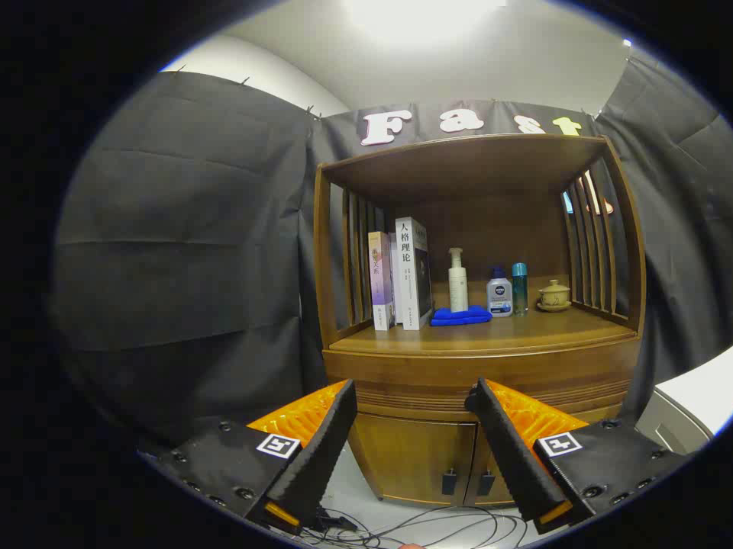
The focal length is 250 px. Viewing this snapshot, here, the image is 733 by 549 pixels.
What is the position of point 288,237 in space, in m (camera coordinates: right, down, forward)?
(-0.340, -0.180, 1.029)

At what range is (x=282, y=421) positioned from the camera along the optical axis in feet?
0.302

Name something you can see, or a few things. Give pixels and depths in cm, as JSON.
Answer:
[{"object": "pump bottle", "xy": [458, 280], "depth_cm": 56.5}, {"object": "lidded cup", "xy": [555, 294], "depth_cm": 46.1}, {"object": "blue cloth", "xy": [461, 316], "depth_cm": 49.8}, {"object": "drawer", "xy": [451, 381], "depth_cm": 32.6}, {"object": "countertop", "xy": [483, 335], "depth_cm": 38.8}]

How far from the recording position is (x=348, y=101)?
1416 millimetres

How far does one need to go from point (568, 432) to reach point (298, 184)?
50.32 inches

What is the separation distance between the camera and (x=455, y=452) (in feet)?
1.062

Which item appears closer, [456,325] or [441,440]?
[441,440]

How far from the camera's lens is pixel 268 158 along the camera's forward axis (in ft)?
3.303

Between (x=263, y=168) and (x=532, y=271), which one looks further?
(x=263, y=168)

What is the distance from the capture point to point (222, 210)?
826 millimetres

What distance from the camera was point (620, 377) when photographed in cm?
19.9

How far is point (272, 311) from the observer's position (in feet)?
3.001

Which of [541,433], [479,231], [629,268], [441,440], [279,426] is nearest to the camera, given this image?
[541,433]

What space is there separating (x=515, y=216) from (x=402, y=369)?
1.847ft

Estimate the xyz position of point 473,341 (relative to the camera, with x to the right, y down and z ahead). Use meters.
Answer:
(0.168, 0.126, 0.362)

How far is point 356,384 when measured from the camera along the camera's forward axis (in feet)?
1.292

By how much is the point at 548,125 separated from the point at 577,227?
1042mm

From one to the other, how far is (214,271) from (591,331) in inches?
41.11
